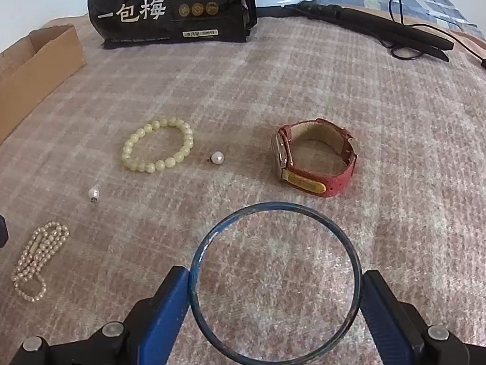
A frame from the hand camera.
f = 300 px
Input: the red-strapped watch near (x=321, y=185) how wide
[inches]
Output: 2.2 inches
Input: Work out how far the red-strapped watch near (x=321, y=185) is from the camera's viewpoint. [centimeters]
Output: 17.6 centimeters
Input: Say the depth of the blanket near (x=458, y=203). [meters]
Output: 0.181 meters
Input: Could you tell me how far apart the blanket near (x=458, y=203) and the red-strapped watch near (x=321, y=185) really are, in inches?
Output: 4.1 inches
